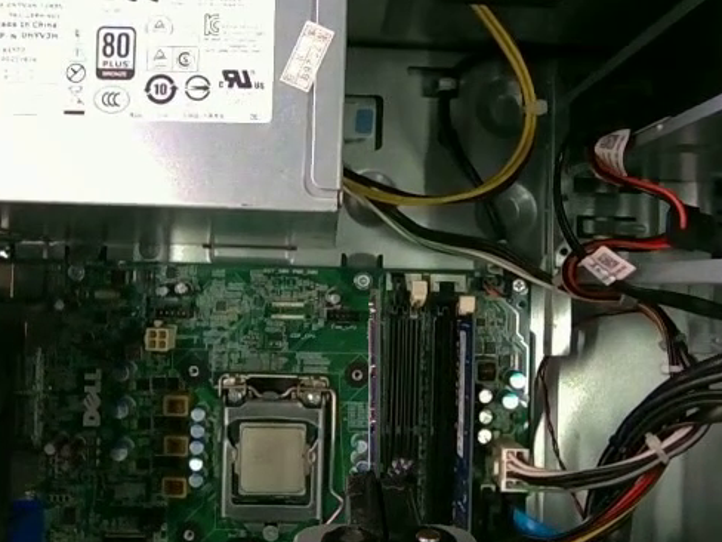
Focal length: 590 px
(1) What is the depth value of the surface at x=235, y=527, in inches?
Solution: 10.3 in
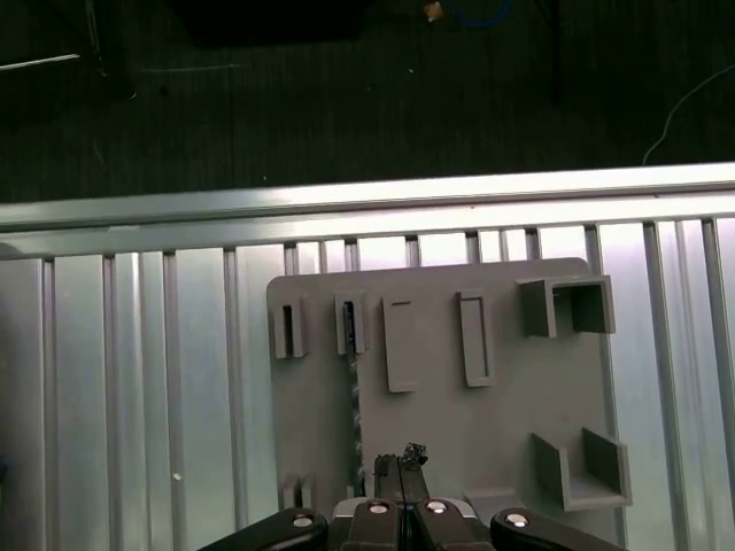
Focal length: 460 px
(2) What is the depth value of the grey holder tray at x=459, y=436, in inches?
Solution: 11.2 in
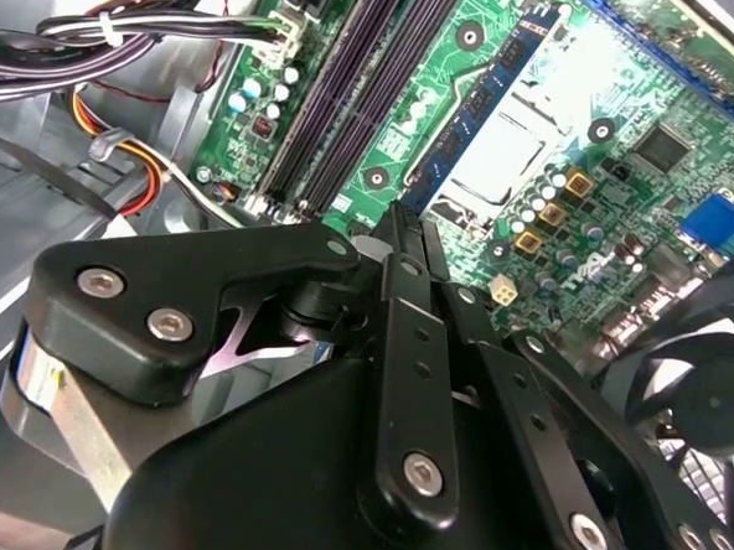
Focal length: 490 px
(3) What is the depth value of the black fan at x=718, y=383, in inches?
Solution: 7.1 in
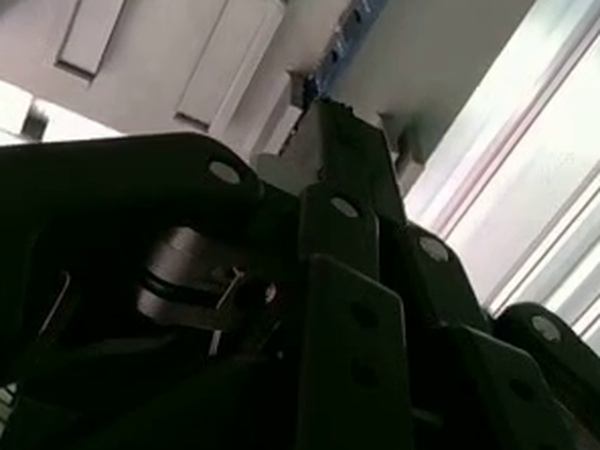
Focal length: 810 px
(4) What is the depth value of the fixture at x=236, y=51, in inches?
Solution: 10.3 in
